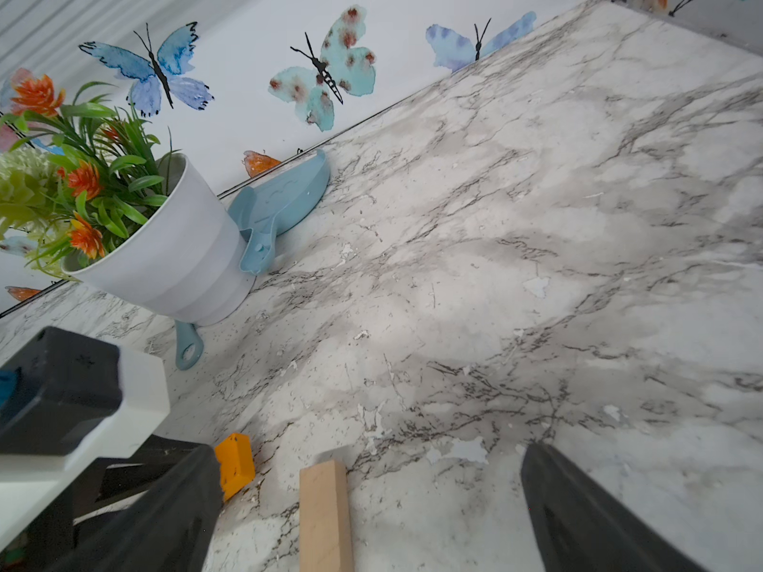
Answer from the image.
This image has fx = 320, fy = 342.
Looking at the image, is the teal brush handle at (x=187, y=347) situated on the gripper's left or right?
Left
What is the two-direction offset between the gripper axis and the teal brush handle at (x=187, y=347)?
18.1 centimeters to the left, 11.0 centimeters down
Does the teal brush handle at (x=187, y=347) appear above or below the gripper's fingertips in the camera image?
Above
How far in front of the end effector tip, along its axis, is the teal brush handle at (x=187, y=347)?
19.8 centimeters
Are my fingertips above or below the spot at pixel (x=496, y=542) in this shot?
Above
